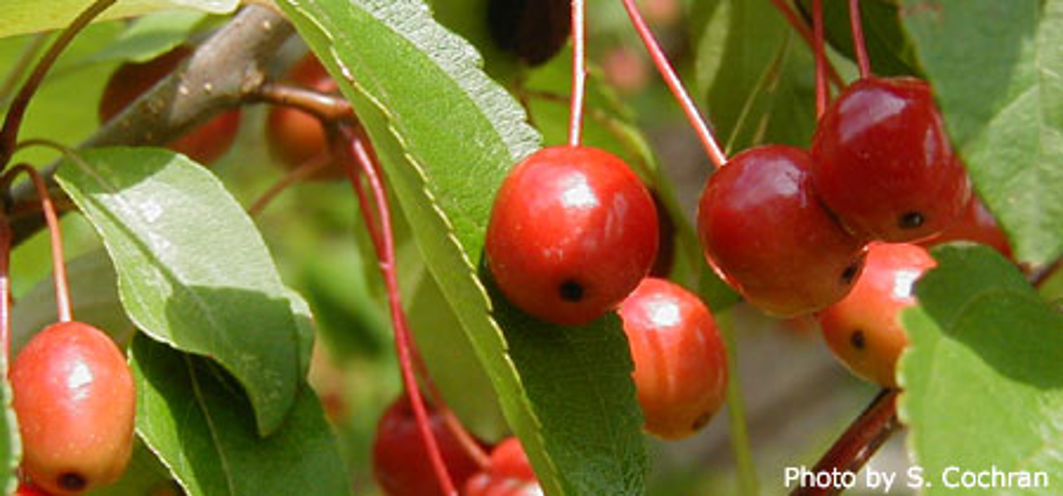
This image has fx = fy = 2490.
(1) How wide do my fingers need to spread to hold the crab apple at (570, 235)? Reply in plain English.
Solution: Something like 11 mm.
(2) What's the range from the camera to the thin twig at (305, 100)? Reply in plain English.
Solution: The thin twig at (305, 100) sits about 187 mm away.
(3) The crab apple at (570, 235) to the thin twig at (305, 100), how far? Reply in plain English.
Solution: It comes to 44 mm.
